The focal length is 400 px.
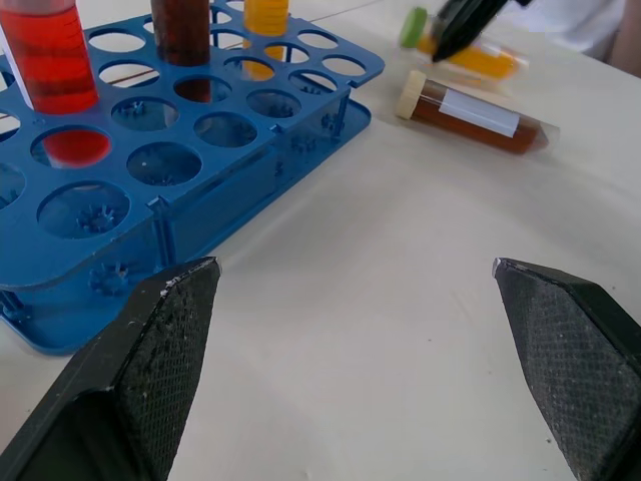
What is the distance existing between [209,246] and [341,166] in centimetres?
10.5

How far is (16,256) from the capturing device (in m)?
0.124

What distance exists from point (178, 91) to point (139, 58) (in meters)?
0.029

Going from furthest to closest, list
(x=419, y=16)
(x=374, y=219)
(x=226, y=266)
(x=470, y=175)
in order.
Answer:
(x=419, y=16) > (x=470, y=175) > (x=374, y=219) > (x=226, y=266)

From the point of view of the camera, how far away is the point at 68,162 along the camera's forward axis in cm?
17.4

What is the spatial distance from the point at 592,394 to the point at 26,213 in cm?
16.6

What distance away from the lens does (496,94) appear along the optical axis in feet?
1.190

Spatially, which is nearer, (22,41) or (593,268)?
(22,41)

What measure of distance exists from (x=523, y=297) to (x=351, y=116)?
22.6 centimetres

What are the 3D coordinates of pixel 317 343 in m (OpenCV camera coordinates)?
(-0.002, 0.043, 0.170)

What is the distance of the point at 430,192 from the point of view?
253mm

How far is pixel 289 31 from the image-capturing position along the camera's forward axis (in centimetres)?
26.7

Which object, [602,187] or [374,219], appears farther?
[602,187]

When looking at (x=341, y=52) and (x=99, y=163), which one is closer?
(x=99, y=163)

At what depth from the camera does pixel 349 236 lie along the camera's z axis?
0.215 m

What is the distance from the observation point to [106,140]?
0.175m

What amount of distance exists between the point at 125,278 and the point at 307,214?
0.320ft

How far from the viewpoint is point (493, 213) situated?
25.1cm

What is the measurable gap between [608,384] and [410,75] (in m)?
0.272

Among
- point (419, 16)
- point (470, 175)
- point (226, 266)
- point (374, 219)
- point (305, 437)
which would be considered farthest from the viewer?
point (419, 16)

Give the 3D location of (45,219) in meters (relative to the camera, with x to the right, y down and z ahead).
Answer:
(-0.102, -0.009, 0.144)

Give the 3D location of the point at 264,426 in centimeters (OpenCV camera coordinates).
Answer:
(-2.1, 6.6, 14.3)

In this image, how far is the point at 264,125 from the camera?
0.625 ft
